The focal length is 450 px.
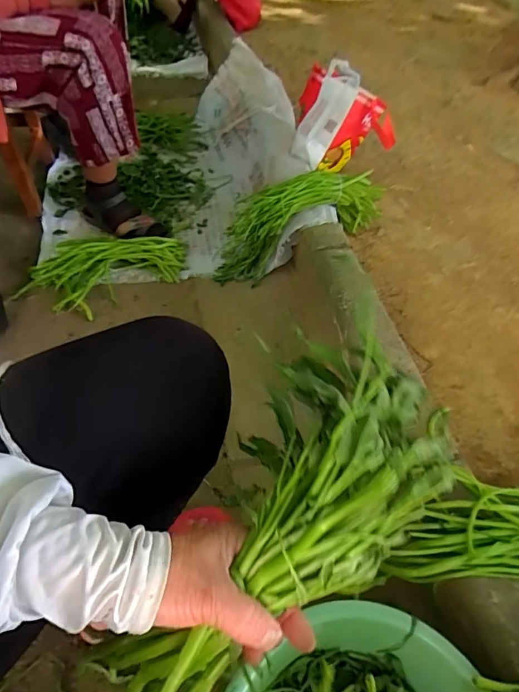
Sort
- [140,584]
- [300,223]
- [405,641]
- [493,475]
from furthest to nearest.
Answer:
[300,223], [493,475], [405,641], [140,584]

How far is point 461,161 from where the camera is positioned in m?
1.38

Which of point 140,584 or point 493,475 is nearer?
point 140,584

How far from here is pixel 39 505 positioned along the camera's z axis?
261mm

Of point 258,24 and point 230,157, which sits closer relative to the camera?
point 230,157

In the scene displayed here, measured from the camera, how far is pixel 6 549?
0.803 feet

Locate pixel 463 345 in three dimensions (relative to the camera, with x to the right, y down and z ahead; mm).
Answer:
(420, -2, 917)

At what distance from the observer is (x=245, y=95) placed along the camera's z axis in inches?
54.41

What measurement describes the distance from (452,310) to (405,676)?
2.257ft

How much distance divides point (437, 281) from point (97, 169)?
0.82m

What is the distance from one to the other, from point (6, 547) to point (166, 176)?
119.7 cm

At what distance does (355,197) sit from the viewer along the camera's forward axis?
1.04 meters

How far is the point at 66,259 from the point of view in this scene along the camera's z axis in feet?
3.30

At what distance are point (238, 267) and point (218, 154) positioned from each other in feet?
1.73

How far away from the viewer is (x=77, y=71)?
0.80 metres

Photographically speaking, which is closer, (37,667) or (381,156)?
(37,667)

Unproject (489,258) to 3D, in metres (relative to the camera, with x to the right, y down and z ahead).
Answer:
(0.574, -0.217, 1.112)

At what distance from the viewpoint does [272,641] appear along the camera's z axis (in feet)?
0.93

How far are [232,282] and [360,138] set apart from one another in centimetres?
52.1

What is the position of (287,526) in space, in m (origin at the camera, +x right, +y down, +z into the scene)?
(0.018, 0.119, 0.294)

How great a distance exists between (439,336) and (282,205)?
17.45 inches

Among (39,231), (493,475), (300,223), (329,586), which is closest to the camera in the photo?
(329,586)

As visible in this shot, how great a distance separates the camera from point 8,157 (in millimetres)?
980
